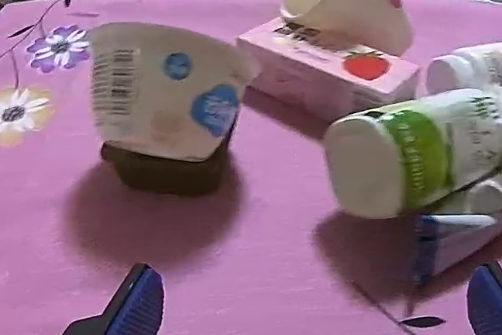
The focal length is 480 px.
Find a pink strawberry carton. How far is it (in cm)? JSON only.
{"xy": [328, 75], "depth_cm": 29.6}
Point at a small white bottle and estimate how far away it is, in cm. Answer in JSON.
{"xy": [488, 65], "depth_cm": 31.8}
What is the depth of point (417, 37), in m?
0.413
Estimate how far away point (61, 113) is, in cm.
30.6
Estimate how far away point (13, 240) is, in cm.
21.7
